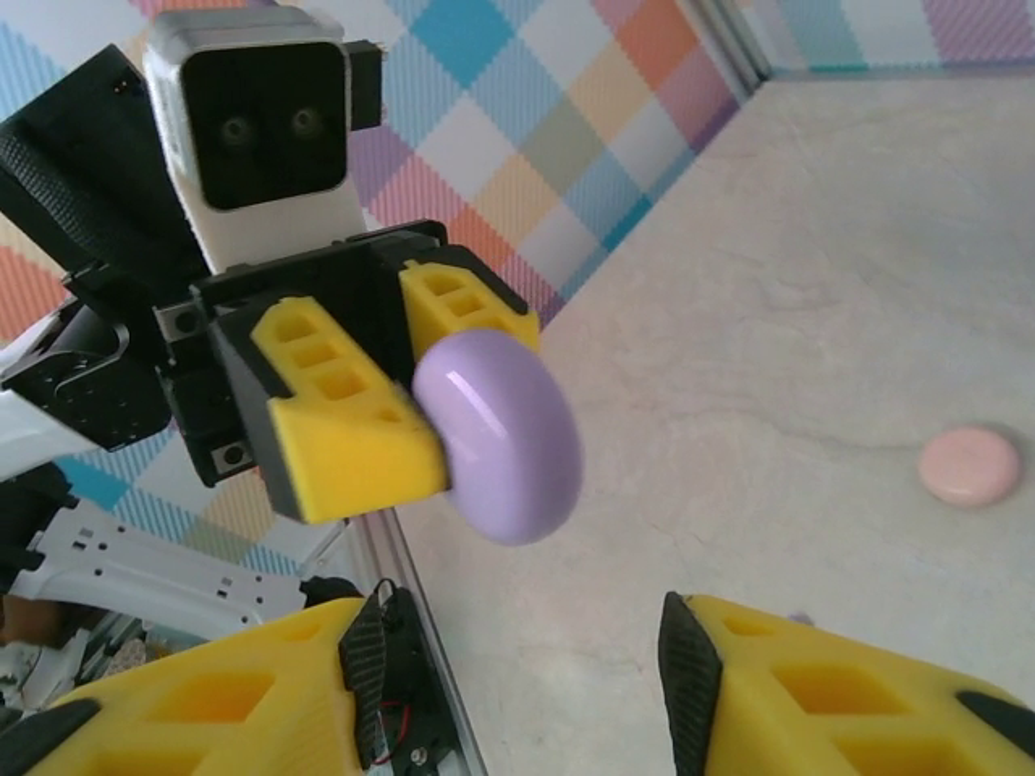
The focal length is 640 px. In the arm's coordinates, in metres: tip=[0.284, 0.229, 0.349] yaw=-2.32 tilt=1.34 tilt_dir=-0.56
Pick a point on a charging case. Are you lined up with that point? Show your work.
Charging case: pixel (503, 434)
Where the gripper would land if lowered straight down: below the image
Gap right in the image ≈ -0.005 m
Gap up in the image ≈ 0.042 m
Image right, in the arm's axes = (cos(yaw), sin(yaw)) = (cos(-2.32), sin(-2.32)) = (-0.681, -0.732)
Image up, in the arm's axes = (-sin(yaw), cos(yaw)) = (0.732, -0.681)
Move = gap right · image right + gap up · image up = -0.005 · (-0.681, -0.732) + 0.042 · (0.732, -0.681) = (0.034, -0.025) m
New position = tip + move = (0.284, 0.229) + (0.034, -0.025) = (0.318, 0.204) m
Distance to move = √(0.034² + (-0.025)²) = 0.042 m
Lined up (within 0.02 m)? 0.042 ≥ 0.02, so no
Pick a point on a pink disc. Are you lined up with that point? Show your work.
Pink disc: pixel (971, 466)
Where the gripper would land if lowered straight down: below the image
Gap right in the image ≈ 0.082 m
Gap up in the image ≈ 0.194 m
Image right, in the arm's axes = (cos(yaw), sin(yaw)) = (cos(-2.32), sin(-2.32)) = (-0.681, -0.732)
Image up, in the arm's axes = (-sin(yaw), cos(yaw)) = (0.732, -0.681)
Move = gap right · image right + gap up · image up = 0.082 · (-0.681, -0.732) + 0.194 · (0.732, -0.681) = (0.086, -0.192) m
New position = tip + move = (0.284, 0.229) + (0.086, -0.192) = (0.370, 0.037) m
Distance to move = √(0.086² + (-0.192)²) = 0.210 m
Lined up (within 0.02 m)? 0.210 ≥ 0.02, so no
